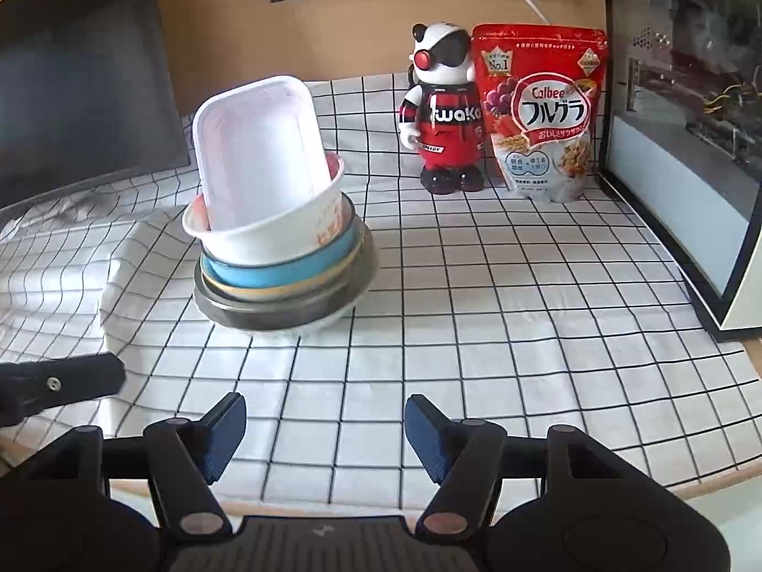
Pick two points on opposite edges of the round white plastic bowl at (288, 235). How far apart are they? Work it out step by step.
Actual size ≈ 12.1 cm
Opposite edges: (201, 242), (340, 196)
Size in pixels = √((340 − 201)² + (242 − 196)²) = 146 px
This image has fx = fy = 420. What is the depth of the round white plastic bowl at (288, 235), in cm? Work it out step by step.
Depth = focal length × actual size / size in pixels = 420 × 12.1 / 146 = 34.8 cm
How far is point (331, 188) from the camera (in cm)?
32.5
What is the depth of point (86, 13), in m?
0.444
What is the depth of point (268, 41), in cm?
56.2
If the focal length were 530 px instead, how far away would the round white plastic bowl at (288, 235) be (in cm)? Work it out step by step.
Depth = focal length × actual size / size in pixels = 530 × 12.1 / 146 = 43.9 cm
